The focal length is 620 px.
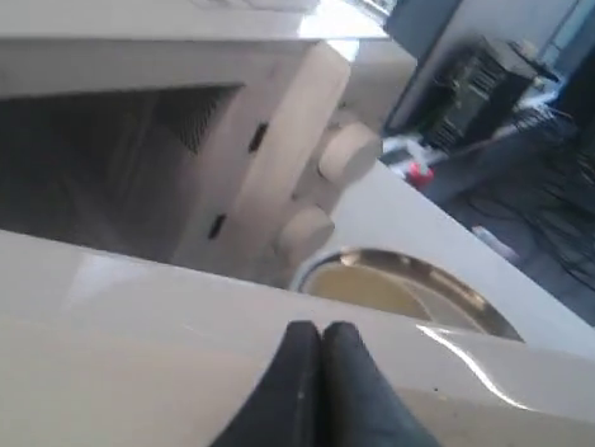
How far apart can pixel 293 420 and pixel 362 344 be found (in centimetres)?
2.4

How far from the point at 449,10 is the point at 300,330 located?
7.286 feet

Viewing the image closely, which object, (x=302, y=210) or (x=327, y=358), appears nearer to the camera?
(x=327, y=358)

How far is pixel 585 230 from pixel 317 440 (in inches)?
129.37

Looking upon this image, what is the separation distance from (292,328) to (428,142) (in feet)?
8.951

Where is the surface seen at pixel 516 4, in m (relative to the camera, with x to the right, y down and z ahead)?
(0.837, -0.835, 2.349)

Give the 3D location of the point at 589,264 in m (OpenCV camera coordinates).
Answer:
(1.291, 0.181, 2.760)

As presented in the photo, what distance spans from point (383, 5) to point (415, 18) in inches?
5.73

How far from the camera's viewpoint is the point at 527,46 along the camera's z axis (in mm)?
2567

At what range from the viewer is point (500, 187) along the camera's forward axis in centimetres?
314.7

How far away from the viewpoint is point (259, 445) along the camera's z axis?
0.077 m

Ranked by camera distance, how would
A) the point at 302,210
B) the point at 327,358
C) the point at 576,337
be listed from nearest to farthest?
the point at 327,358, the point at 302,210, the point at 576,337

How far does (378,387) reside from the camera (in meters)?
0.091

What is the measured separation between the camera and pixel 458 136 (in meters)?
2.667

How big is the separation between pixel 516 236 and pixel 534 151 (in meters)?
0.906

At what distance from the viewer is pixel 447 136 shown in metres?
2.692

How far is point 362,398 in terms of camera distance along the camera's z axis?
0.288ft

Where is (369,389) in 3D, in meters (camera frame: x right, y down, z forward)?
(0.010, 0.024, 0.090)

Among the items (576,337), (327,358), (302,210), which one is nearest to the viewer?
(327,358)

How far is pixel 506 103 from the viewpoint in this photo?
2.625 m

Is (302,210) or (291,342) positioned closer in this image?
(291,342)

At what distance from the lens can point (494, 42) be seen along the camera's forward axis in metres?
2.434
